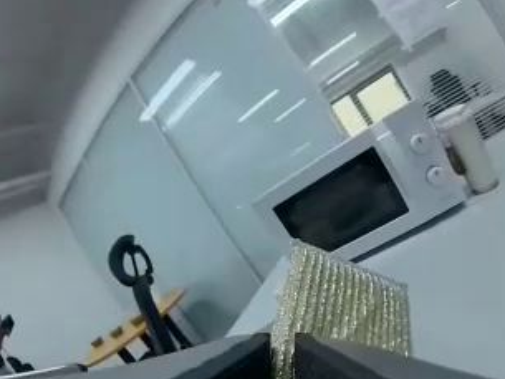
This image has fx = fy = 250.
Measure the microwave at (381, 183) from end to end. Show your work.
Actual size ≈ 38.8 cm
Endpoints: (285, 239), (443, 148)
Size in pixels = sqrt((443 - 285)^2 + (239 - 148)^2) = 182 px
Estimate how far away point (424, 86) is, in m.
1.110
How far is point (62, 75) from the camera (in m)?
1.966
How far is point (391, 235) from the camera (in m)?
0.510
